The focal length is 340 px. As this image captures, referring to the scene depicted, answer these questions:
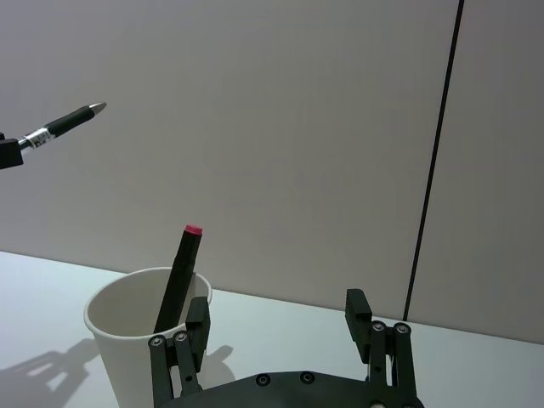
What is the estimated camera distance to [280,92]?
0.355m

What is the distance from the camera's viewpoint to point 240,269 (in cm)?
44.7

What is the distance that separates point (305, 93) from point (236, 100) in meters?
0.077

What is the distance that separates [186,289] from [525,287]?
353 mm

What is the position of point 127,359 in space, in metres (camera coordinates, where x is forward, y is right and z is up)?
(0.218, -0.094, -0.102)

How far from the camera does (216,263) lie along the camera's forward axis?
45.5 centimetres

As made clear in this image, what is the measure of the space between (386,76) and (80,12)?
1.155ft

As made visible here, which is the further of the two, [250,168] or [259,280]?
[259,280]

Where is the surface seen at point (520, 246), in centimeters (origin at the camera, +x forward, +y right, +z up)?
(34.3, 25.9, -4.4)

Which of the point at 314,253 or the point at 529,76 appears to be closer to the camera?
the point at 529,76

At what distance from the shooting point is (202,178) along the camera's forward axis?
1.365ft

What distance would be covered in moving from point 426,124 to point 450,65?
0.184ft

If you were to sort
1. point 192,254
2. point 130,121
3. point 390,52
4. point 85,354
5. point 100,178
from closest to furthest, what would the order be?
point 192,254, point 390,52, point 85,354, point 130,121, point 100,178

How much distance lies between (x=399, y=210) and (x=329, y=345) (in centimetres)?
16.9

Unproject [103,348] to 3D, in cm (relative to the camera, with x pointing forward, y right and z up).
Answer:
(22.4, -11.2, -9.8)

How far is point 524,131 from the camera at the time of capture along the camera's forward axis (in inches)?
12.12

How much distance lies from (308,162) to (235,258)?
0.540ft

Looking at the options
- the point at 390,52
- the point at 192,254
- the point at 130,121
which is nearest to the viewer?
the point at 192,254

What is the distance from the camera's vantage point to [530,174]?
31.8 cm

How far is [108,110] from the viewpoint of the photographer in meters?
0.418

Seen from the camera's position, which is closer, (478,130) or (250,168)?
(478,130)

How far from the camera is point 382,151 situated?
0.348m

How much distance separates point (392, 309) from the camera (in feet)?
1.336
